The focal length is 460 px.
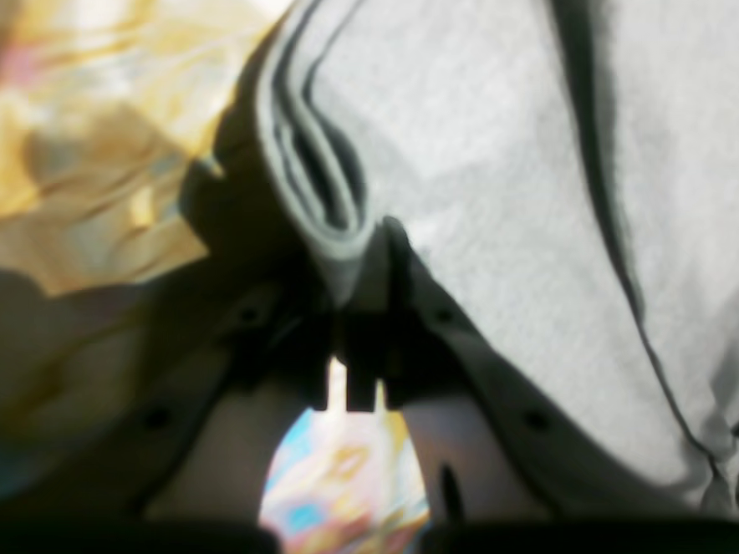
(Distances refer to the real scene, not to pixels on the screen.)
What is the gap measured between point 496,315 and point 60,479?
145 mm

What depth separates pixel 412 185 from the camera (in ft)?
0.444

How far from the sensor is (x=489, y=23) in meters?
0.133

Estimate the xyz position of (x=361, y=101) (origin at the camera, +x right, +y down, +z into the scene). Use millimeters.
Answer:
(-2, -46, 119)

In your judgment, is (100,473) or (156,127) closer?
(100,473)

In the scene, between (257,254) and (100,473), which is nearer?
(100,473)

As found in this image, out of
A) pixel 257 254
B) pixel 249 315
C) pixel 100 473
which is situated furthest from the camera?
pixel 257 254

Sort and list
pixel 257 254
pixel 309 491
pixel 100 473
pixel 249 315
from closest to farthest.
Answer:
pixel 100 473 → pixel 249 315 → pixel 257 254 → pixel 309 491

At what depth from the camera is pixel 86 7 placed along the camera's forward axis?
3.41 inches

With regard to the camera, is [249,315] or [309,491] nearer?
[249,315]

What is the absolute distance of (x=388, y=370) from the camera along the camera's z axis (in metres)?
0.097

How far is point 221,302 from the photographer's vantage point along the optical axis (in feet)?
0.388

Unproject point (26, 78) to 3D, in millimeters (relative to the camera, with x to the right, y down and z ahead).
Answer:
(-66, -38, 85)

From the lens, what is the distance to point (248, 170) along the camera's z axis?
0.352ft

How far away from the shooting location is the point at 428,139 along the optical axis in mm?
134

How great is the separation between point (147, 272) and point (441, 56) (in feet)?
0.320

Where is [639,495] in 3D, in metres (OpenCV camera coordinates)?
(0.033, 0.026, 0.055)

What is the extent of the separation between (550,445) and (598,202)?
0.499 feet

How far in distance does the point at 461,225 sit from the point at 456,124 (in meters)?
0.032

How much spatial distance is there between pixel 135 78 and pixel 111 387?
7.3 centimetres

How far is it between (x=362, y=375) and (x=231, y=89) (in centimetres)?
7.1

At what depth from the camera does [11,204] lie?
3.52 inches

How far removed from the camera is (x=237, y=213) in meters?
0.110
